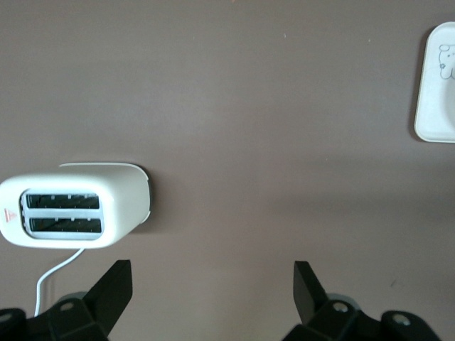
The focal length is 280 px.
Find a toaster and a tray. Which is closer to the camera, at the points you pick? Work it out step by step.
Toaster: pixel (75, 212), depth ≈ 46.7 cm
Tray: pixel (432, 106), depth ≈ 53.8 cm
Comparison: 46.7 < 53.8
Answer: toaster
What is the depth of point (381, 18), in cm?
52.8
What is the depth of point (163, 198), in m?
0.608
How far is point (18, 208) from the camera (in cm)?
45.7
